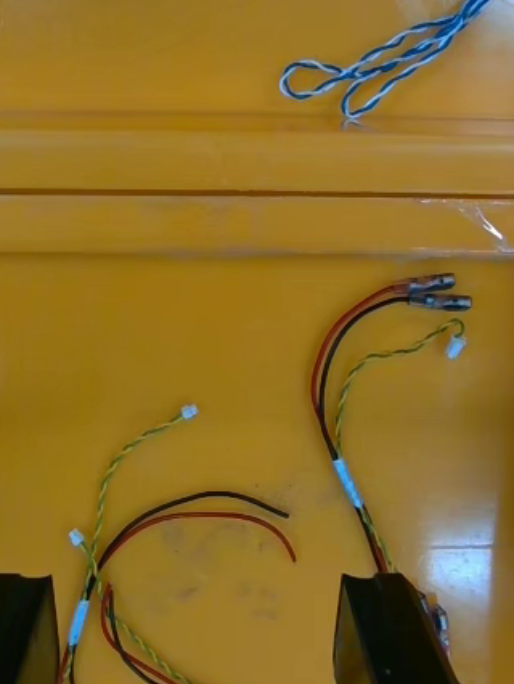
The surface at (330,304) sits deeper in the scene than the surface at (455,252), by 68 millimeters.
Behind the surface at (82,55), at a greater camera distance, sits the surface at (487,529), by 79 millimeters.
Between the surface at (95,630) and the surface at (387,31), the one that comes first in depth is the surface at (387,31).
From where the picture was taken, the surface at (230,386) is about 248 millimeters away.
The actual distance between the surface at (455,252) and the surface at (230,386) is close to 107 millimeters.
